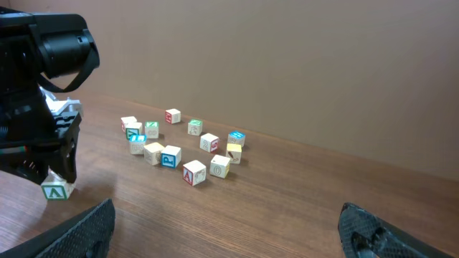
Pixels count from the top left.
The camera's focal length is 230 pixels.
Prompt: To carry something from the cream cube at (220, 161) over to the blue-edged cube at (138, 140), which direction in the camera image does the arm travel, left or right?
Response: left

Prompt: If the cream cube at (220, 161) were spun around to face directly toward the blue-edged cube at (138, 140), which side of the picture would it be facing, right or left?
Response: left

